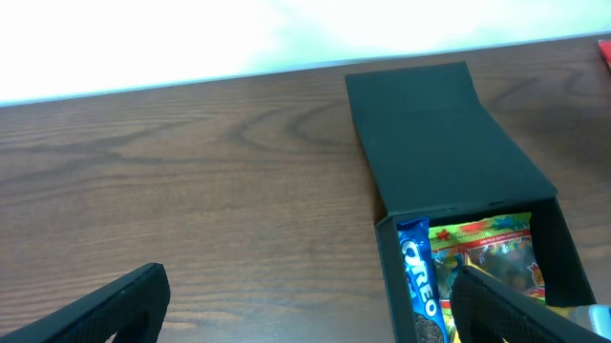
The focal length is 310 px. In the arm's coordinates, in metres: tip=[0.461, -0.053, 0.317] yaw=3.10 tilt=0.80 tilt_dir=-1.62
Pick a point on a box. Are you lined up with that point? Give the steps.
Box: pixel (456, 176)
Where the gripper would land if lowered straight down: (302, 281)
Gap right in the image ≈ 0.186 m
Gap up in the image ≈ 0.122 m
Image right, in the arm's axes = (cos(yaw), sin(yaw)) = (cos(3.10), sin(3.10)) = (-0.999, 0.042)
Image up, in the arm's axes = (-sin(yaw), cos(yaw)) = (-0.042, -0.999)
Move = gap right × image right + gap up × image up = 0.186 × (-0.999, 0.042) + 0.122 × (-0.042, -0.999) = (-0.191, -0.114) m
New position = tip + move = (0.461, -0.053) + (-0.191, -0.114) = (0.270, -0.167) m
Length of the move = √((-0.191)² + (-0.114)²) = 0.222 m
Lined up (within 0.02 m)? 0.222 ≥ 0.02, so no
